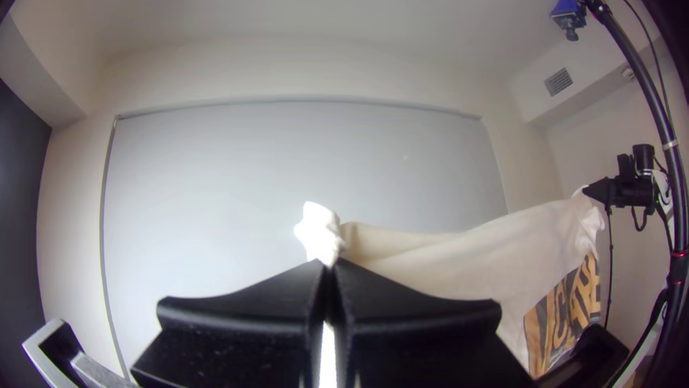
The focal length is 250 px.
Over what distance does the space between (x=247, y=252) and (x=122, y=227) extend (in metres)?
0.461

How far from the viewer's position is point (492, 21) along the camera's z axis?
0.716m

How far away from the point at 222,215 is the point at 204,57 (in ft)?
2.144

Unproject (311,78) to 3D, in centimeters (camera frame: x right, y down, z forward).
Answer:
(-5.7, -44.6, 84.4)

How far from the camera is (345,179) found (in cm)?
77.3

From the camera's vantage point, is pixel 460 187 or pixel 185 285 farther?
pixel 460 187

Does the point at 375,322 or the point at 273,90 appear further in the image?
the point at 273,90

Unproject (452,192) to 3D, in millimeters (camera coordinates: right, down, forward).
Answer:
(468, -25, 842)

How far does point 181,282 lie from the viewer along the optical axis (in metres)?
0.615

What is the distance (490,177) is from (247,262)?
1.004 m

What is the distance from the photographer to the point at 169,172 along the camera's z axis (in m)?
0.679

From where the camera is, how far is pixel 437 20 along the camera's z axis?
78.6 centimetres

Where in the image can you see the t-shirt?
(458, 263)

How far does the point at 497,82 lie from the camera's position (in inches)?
43.32

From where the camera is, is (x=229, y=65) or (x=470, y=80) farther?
(x=470, y=80)

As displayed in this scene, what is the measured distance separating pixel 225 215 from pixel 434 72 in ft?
3.541

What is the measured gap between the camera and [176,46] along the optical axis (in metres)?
0.785

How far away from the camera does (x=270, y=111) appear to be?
0.784m
